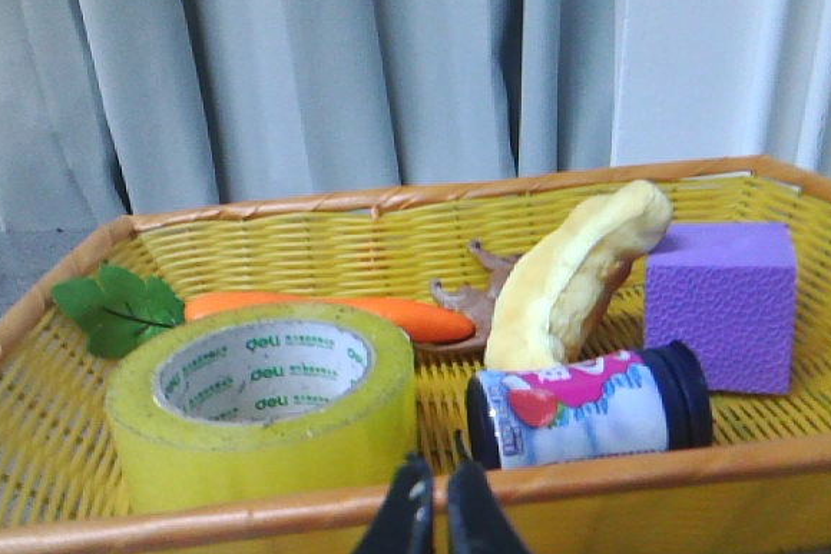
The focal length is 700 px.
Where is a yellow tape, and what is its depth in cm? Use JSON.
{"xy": [277, 398], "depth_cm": 31.4}
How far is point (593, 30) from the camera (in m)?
0.59
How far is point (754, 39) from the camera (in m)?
0.59
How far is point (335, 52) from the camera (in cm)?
57.9
